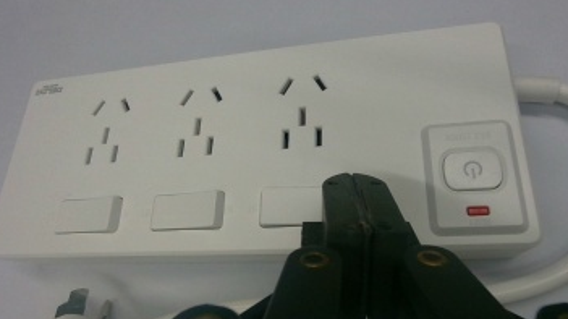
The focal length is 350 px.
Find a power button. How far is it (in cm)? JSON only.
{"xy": [471, 167], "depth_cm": 11.4}
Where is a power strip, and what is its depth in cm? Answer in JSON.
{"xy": [175, 156], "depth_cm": 14.0}
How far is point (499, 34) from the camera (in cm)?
12.8
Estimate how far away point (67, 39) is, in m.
0.212
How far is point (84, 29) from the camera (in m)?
0.212
